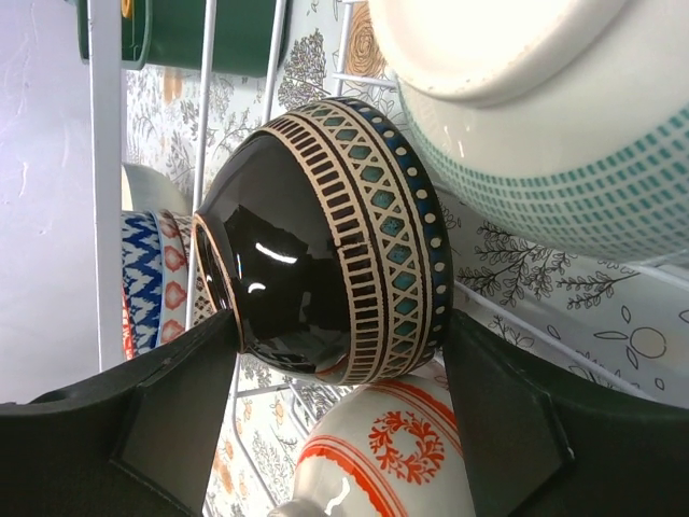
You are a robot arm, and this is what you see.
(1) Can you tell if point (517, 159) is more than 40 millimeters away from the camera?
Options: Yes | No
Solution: Yes
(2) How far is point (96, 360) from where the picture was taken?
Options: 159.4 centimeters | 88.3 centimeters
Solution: 88.3 centimeters
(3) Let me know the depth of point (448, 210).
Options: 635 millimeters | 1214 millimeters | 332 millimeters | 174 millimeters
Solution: 174 millimeters
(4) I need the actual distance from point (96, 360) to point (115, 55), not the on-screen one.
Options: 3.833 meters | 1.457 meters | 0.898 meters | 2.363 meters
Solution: 0.898 meters
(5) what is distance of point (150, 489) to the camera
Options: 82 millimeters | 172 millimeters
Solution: 82 millimeters
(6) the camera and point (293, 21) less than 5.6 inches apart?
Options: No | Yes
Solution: No
